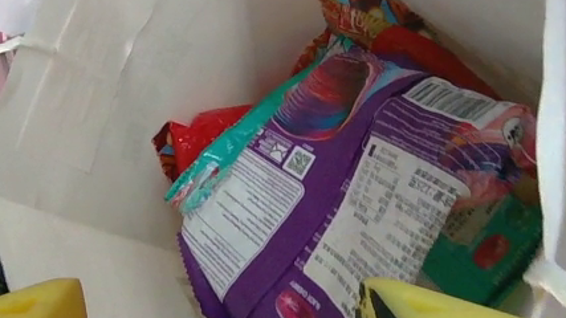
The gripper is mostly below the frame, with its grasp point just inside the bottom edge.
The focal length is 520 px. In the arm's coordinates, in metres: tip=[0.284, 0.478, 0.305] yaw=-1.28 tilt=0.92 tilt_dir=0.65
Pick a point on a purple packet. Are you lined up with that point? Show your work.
Purple packet: at (363, 240)
Spot straight below the gripper: (347, 310)
Error right in the picture ≈ 0.008 m
Error up in the picture ≈ 0.024 m
Picture right, in the arm's axes = (cos(yaw), sin(yaw)) = (cos(-1.28), sin(-1.28)) = (0.287, -0.958)
Picture up, in the arm's axes = (-sin(yaw), cos(yaw)) = (0.958, 0.287)
Move = error right · picture right + error up · picture up = 0.008 · (0.287, -0.958) + 0.024 · (0.958, 0.287) = (0.025, -0.001) m
New position = tip + move = (0.284, 0.478) + (0.025, -0.001) = (0.309, 0.477) m
Length of the move = √(0.025² + (-0.001)²) = 0.025 m
Lined up (within 0.02 m)? 0.025 ≥ 0.02, so no
